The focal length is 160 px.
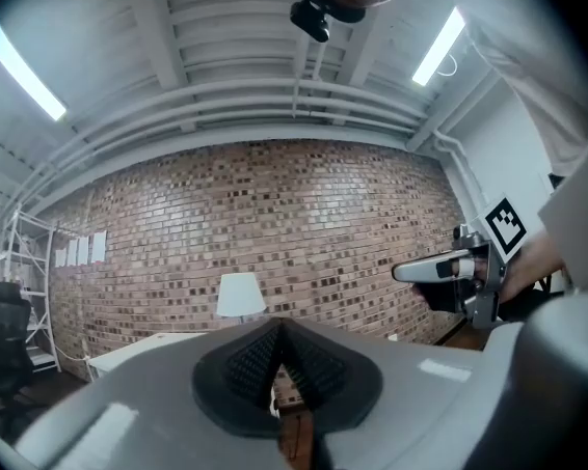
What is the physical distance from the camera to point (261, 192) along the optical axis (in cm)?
120.9

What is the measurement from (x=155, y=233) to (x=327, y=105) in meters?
1.895

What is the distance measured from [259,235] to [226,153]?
858 mm

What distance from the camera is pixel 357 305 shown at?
3.564 ft

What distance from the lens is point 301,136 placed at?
1484 mm

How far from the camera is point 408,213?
144.8 centimetres

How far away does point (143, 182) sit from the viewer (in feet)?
3.446

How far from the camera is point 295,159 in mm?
1373

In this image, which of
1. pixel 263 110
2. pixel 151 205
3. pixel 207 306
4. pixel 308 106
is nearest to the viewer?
pixel 207 306

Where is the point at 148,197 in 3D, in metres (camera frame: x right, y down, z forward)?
(-1.260, -0.345, 1.021)

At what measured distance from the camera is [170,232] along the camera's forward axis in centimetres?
98.6

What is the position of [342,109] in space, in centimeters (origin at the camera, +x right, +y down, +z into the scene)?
(54.8, -136.5, 143.4)

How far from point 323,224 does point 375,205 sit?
0.581 m

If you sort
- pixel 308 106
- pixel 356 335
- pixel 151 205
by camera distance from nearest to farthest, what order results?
pixel 356 335 < pixel 151 205 < pixel 308 106

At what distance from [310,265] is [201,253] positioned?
2.585 feet

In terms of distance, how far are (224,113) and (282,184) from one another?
848 millimetres

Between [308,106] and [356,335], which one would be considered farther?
[308,106]

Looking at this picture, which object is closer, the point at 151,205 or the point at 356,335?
the point at 356,335

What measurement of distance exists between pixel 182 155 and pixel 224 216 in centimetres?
83.9

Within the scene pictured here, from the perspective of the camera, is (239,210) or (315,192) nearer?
(239,210)

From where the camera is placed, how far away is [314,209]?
1.249 meters

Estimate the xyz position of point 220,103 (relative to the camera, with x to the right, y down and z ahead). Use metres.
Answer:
(-0.582, -1.118, 1.005)

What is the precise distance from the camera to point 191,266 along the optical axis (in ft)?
3.130
